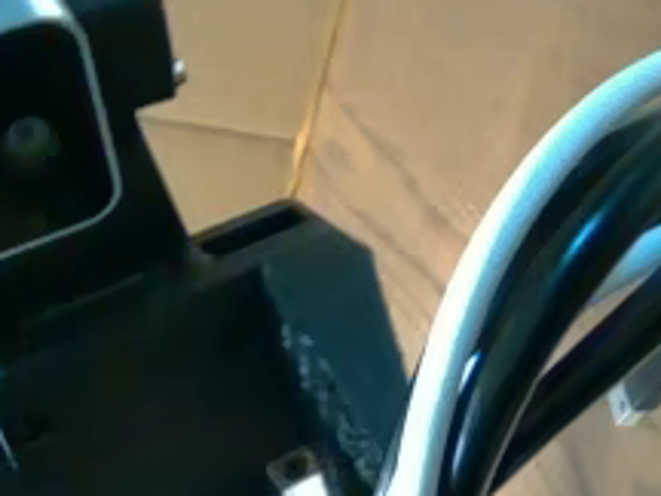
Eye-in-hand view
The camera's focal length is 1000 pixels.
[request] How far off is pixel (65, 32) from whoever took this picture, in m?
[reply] Close to 0.142 meters.
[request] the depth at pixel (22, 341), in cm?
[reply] It's roughly 17.4 centimeters from the lens.
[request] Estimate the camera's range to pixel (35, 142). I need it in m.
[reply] About 0.152 meters.
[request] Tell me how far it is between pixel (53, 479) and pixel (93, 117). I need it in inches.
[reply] I get 2.5 inches.
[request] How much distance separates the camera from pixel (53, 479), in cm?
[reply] 17.3 centimeters.
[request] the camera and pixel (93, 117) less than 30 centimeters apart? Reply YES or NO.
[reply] YES
